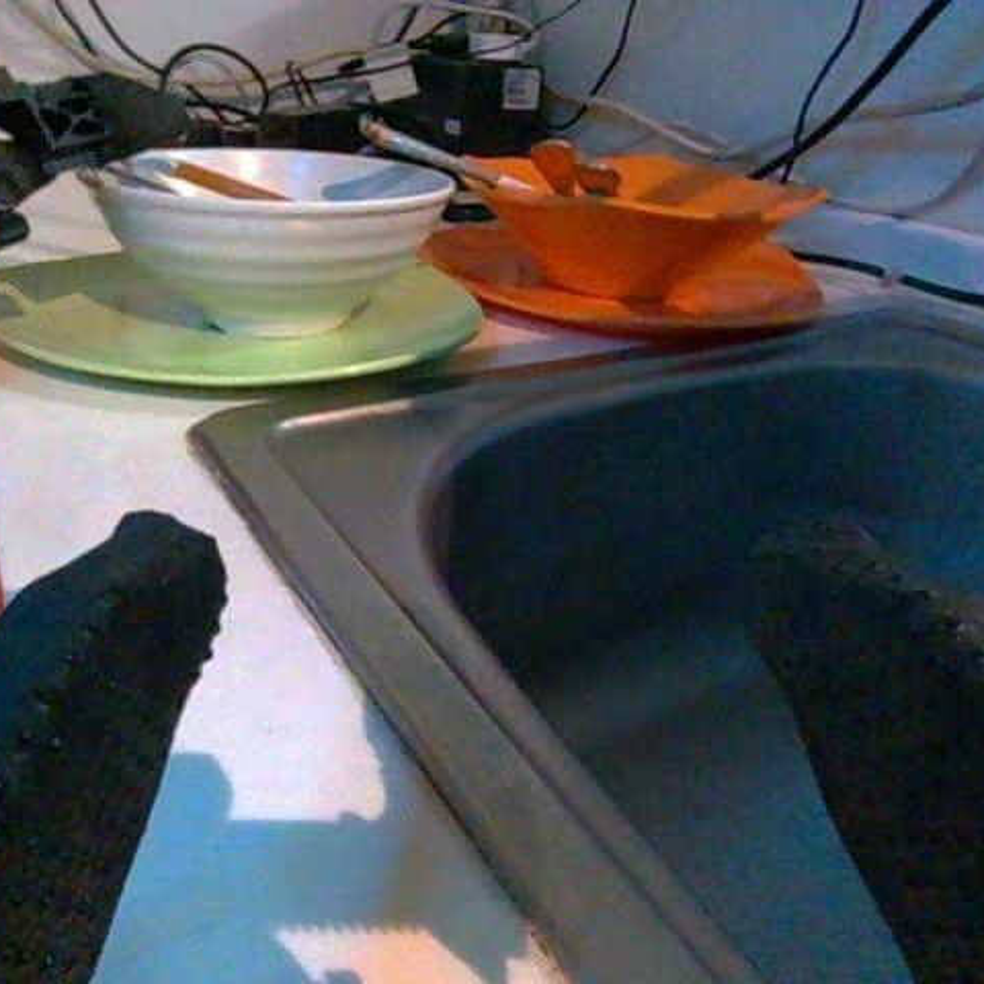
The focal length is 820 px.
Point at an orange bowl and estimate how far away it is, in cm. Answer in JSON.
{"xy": [681, 216], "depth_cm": 39.1}
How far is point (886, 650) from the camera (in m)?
0.077
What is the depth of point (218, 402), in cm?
31.7
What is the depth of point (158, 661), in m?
0.085
